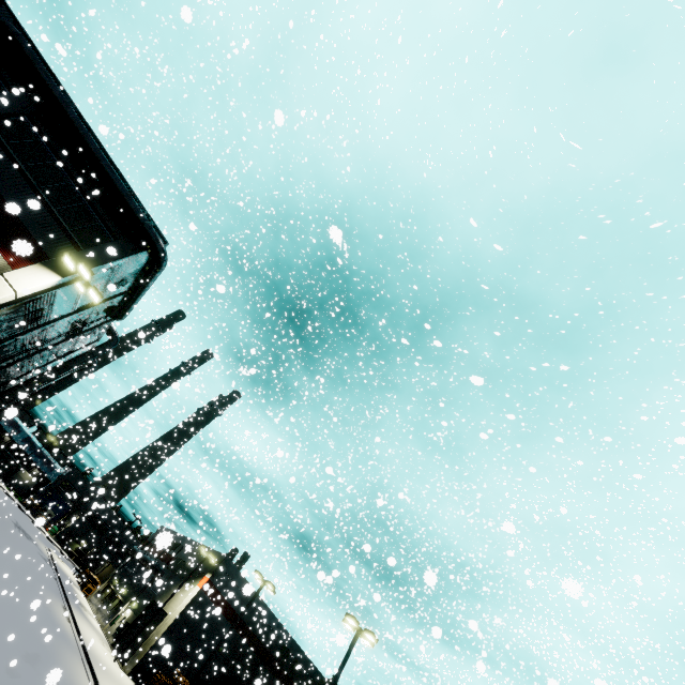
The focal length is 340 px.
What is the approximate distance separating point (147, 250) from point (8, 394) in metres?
22.9

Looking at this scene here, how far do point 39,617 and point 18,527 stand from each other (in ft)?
103

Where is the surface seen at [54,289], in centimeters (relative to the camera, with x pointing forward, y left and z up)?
(1540, 1297, 238)

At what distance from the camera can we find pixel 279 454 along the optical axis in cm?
743

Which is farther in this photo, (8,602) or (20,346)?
(20,346)

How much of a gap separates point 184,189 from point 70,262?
6349 millimetres

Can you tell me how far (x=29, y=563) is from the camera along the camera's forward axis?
31781 mm

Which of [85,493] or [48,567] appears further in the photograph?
[85,493]

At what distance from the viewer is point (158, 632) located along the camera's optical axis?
102 ft

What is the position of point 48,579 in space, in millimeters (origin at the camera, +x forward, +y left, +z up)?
(33781, 28978, -23383)

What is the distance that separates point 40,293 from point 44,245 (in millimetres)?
2968

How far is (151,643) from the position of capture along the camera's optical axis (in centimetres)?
3039

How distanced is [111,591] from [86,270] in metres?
47.7

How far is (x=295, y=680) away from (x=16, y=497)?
2636 inches

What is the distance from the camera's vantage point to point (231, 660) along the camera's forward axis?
112ft

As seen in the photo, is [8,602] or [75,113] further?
[8,602]

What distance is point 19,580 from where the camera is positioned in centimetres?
2436

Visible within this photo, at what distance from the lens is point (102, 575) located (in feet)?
180

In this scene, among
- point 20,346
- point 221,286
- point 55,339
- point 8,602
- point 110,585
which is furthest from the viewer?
point 110,585

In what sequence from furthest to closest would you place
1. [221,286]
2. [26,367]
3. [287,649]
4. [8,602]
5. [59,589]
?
[287,649]
[59,589]
[26,367]
[8,602]
[221,286]

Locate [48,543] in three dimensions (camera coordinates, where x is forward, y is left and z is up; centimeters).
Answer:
(5853, 5021, -3430)

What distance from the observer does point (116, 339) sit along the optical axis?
3575cm

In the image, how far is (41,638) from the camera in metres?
19.0
